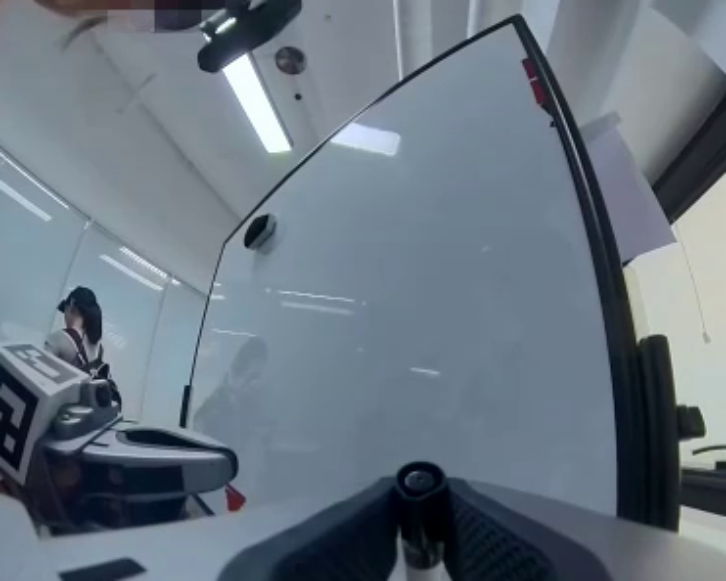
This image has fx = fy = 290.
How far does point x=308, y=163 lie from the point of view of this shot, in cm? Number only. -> 76.5
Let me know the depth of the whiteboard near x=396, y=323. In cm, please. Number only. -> 32.8
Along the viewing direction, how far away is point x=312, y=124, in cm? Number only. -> 255.0
